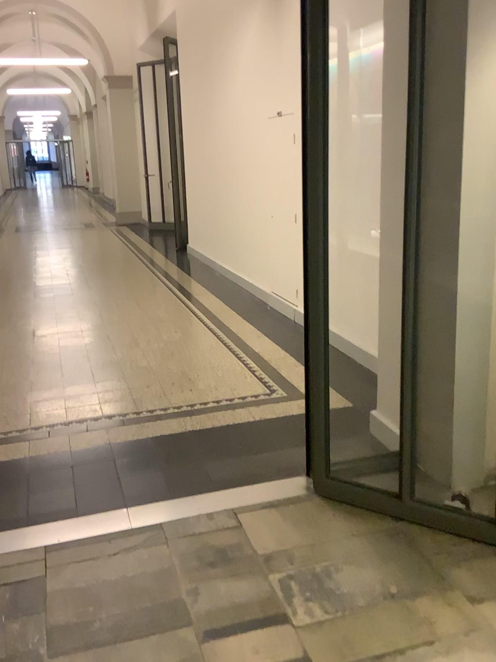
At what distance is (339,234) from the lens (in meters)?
4.57

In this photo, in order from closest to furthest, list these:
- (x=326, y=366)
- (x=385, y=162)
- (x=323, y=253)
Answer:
(x=385, y=162), (x=323, y=253), (x=326, y=366)

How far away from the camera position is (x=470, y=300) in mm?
2698

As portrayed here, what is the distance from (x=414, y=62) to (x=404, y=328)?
0.96 metres

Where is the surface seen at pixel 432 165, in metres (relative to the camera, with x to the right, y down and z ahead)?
(0.72, -0.64, 2.56)

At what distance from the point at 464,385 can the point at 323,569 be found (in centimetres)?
95

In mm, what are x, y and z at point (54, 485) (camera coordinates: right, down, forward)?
(-883, 701, 3058)

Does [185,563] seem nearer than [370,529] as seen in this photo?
Yes

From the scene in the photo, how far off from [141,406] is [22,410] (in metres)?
0.70

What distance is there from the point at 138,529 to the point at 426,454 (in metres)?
1.24

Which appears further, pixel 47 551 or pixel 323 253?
pixel 323 253

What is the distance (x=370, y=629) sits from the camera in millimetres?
2121

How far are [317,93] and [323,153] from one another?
0.23 m

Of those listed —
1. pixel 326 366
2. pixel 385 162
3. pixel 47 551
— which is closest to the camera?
pixel 385 162

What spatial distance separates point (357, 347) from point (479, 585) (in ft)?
7.91

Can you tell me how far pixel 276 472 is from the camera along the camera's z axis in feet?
10.2

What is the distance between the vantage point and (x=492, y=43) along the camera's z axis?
2394mm

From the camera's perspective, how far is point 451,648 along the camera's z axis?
2.04 m

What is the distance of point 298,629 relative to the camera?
213cm

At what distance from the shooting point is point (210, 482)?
3.04 meters

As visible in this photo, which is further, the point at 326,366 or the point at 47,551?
the point at 326,366

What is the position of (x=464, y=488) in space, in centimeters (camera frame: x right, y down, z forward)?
(87, 63, 269)

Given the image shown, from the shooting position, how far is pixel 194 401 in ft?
13.3
